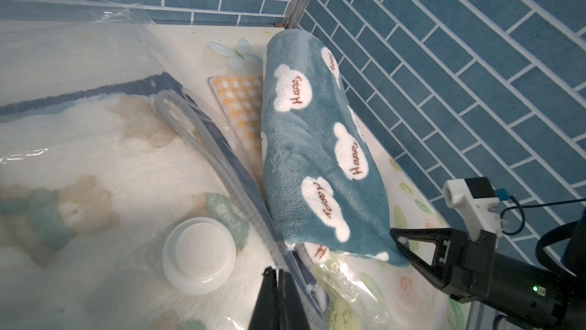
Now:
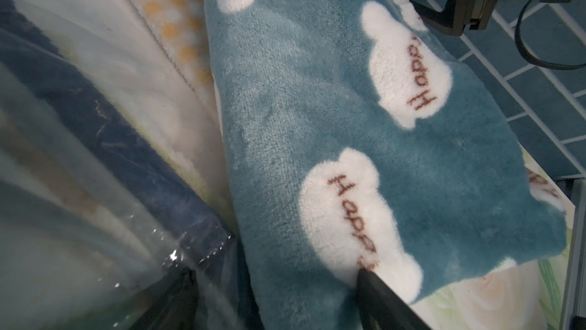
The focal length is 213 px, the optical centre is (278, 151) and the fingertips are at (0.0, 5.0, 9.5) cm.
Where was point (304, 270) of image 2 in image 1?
[301, 209]
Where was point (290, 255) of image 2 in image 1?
[296, 203]
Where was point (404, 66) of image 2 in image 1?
[349, 153]
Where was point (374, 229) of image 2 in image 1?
[331, 205]
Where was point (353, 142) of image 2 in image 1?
[323, 175]
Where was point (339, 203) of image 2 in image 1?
[317, 192]
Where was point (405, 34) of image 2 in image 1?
[351, 140]
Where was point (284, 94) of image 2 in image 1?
[297, 148]
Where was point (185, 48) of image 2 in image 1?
[241, 121]
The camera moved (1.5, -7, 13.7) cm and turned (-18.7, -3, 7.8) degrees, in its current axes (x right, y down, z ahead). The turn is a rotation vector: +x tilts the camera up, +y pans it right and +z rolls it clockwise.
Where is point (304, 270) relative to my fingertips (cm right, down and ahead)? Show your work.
Match in image 1: (301, 209)
Lens distortion: small
Corrected for the turn = (301, 209) rotated by (18.7, 3, -7.8) degrees = (314, 134)
Disparity in y = 134 - 270 = -136 px
Pixels from centre = 134 - 151 = -17 px
Depth = (focal length · move down - pixels from centre · move ahead) / disparity = (213 · (-7) - (-17) · 13.7) / (-136) = (-1491 - (-232.9)) / (-136) = -1258.1 / (-136) = 9.3 cm
Right of the camera ≈ 1.1 cm
Down from the camera ≈ 4.8 cm
Offset = (right, down, depth) - fingertips = (1.1, 4.8, 9.3) - (0.0, 5.0, 9.5) = (1.1, -0.2, -0.2) cm
Between the fingers? yes
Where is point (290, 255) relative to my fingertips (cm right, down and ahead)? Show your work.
Match in image 1: (296, 203)
Lens distortion: small
Corrected for the turn = (296, 203) rotated by (18.7, 3, -7.8) degrees = (309, 129)
Disparity in y = 129 - 255 = -126 px
Pixels from centre = 129 - 151 = -22 px
Depth = (focal length · move down - pixels from centre · move ahead) / disparity = (213 · (-7) - (-22) · 13.7) / (-126) = (-1491 - (-301.4)) / (-126) = -1189.6 / (-126) = 9.4 cm
Right of the camera ≈ 0.6 cm
Down from the camera ≈ 4.3 cm
Offset = (right, down, depth) - fingertips = (0.6, 4.3, 9.4) - (0.0, 5.0, 9.5) = (0.6, -0.7, -0.1) cm
Between the fingers? yes
